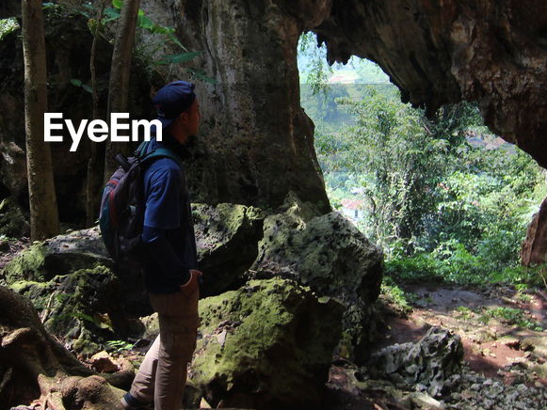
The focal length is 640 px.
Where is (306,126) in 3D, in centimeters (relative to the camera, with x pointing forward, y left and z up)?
(1445, -71, 179)

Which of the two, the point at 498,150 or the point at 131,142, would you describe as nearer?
the point at 131,142

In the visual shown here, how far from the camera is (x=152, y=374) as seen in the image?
3.25 m

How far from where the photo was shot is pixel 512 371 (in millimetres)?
8400

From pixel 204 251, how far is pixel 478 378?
3.26 m

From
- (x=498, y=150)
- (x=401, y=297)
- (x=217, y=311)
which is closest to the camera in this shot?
(x=217, y=311)

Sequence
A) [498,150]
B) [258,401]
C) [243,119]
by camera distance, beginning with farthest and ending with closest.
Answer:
1. [498,150]
2. [243,119]
3. [258,401]

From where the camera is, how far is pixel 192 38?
45.9 feet

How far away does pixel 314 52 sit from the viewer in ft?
75.3

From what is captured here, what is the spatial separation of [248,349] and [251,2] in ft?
33.9

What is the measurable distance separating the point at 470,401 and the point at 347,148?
577 inches

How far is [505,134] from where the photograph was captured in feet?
50.8

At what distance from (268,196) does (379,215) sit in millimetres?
7608

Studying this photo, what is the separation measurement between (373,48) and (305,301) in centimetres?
1327

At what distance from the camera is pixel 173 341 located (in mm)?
3045

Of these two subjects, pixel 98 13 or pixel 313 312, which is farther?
pixel 98 13

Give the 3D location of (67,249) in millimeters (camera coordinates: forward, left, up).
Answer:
(6721, 2206, -473)

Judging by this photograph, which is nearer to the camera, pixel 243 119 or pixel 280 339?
pixel 280 339

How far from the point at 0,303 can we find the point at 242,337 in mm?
1826

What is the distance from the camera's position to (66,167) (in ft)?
31.7

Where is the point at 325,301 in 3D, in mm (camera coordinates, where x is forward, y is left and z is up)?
(5614, -412, -789)

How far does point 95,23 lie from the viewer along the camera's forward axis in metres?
8.74

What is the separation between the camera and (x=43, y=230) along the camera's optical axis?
771 cm
